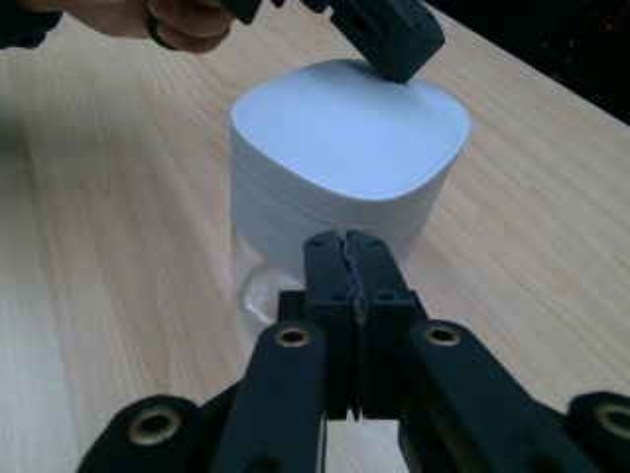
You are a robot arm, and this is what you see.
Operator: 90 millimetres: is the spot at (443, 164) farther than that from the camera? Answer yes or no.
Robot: Yes
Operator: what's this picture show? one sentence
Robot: A clear container with a big white lid stands on a light wood-grain table, with a black gripper in front and a hand and another black device behind it.
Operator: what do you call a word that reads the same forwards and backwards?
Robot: A palindrome
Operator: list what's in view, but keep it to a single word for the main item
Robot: Jar
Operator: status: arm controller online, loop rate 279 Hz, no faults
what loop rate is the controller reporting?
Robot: 279 Hz
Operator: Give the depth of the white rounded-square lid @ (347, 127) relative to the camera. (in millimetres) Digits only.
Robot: 152
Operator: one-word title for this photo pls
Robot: Container
